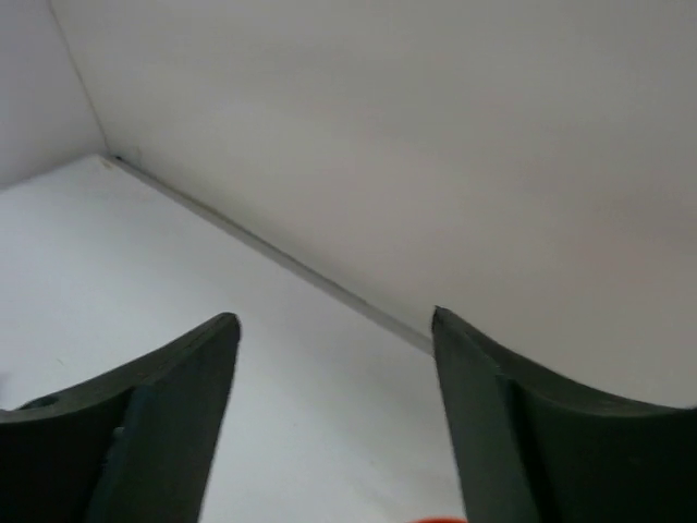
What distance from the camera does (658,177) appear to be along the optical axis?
0.29 metres

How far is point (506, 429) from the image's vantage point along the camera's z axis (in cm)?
8.1

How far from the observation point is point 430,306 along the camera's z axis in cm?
50.7

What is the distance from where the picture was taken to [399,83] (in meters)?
0.37

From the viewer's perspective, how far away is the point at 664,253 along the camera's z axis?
315mm

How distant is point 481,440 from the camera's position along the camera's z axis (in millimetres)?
97

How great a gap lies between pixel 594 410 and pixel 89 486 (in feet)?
0.26

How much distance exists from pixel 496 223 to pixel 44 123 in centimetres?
78.5

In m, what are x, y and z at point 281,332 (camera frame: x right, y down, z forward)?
(-0.084, 0.083, 0.521)

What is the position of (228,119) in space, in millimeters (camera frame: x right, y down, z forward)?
(-158, -187, 553)

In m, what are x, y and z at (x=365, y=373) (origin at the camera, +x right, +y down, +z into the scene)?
(0.017, 0.123, 0.487)

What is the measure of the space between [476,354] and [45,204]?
78.9cm

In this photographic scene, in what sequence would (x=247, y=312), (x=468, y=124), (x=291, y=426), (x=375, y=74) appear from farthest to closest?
(x=247, y=312) → (x=291, y=426) → (x=375, y=74) → (x=468, y=124)

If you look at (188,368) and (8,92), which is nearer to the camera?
(188,368)

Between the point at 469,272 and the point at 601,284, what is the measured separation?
0.12 metres

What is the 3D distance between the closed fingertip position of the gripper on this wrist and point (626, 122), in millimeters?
261

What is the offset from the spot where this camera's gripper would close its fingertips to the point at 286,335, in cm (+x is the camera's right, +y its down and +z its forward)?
(-7.2, 6.6, 37.1)

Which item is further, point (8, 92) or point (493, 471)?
point (8, 92)

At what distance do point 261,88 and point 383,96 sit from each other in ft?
0.55

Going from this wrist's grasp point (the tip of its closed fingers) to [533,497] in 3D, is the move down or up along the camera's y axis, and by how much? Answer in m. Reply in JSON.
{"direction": "down", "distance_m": 0.019}

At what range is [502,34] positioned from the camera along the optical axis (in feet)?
1.00

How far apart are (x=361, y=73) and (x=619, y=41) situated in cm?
20.6

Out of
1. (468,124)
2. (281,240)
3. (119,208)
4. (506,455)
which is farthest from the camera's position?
(119,208)

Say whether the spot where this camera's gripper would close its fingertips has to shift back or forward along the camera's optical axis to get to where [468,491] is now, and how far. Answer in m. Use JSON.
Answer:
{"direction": "back", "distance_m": 0.040}

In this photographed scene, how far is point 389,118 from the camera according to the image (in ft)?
1.31

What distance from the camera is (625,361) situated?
385 millimetres
